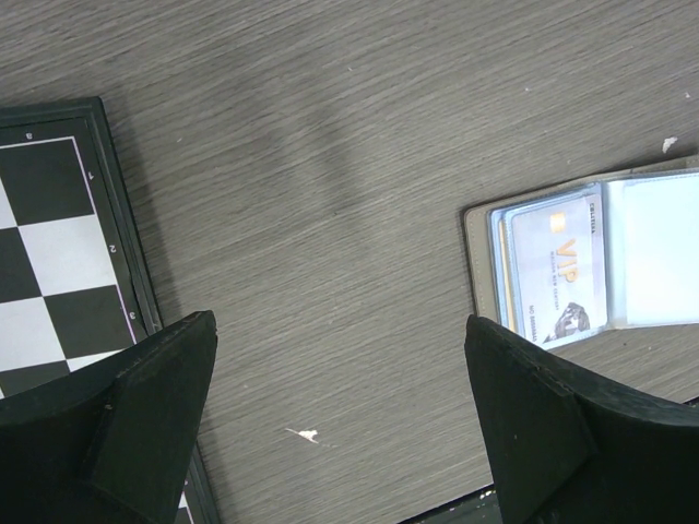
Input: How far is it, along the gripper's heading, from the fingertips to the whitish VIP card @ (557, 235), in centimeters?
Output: Roughly 10.3 centimeters
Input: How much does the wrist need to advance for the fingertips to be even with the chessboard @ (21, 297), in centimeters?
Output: Roughly 5.2 centimeters
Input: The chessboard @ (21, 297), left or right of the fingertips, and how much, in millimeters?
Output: Left 155 millimeters
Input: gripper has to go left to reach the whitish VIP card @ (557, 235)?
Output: Nope
